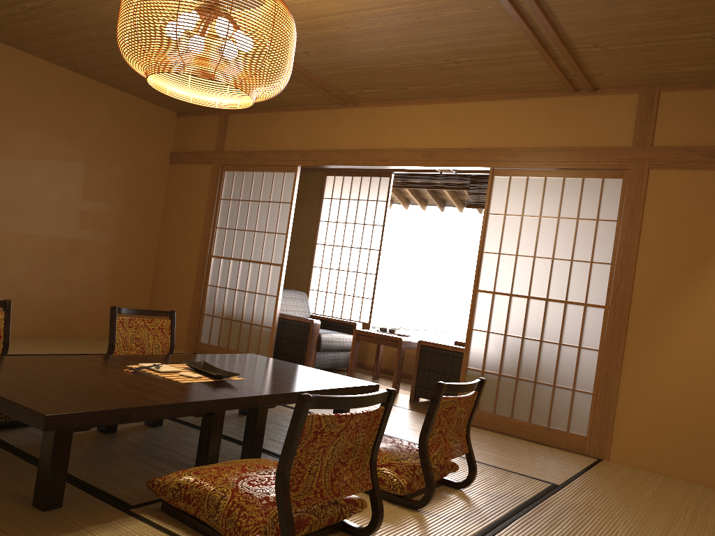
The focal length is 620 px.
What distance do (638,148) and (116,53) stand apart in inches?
160

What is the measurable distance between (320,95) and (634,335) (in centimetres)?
320

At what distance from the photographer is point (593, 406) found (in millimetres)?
4151

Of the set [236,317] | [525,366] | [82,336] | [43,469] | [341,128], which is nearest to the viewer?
[43,469]

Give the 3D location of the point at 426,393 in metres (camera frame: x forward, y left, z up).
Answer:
(5.20, -0.58, -0.95)

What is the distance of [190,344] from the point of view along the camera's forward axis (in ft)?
20.7

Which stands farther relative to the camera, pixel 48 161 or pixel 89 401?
pixel 48 161

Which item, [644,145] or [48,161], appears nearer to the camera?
[644,145]

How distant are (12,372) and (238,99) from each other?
1698 mm

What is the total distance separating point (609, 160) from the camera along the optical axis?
4209mm

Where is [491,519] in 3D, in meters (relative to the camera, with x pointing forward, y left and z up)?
(2.61, -0.57, -1.01)

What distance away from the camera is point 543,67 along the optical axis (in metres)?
4.07

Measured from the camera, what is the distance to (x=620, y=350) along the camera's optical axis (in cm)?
407

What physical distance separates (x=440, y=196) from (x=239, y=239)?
3.31 metres

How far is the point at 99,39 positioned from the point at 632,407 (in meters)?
4.69

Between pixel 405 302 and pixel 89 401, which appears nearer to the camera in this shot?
pixel 89 401

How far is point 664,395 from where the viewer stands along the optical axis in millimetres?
3912

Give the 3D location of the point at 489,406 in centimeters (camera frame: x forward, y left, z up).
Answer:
(691, -148, -141)

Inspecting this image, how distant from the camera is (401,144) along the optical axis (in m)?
5.15

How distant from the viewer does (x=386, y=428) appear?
406 centimetres

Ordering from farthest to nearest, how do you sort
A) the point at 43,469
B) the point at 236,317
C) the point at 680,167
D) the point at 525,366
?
the point at 236,317, the point at 525,366, the point at 680,167, the point at 43,469

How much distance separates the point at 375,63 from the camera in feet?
14.5

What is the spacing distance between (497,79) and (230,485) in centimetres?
346
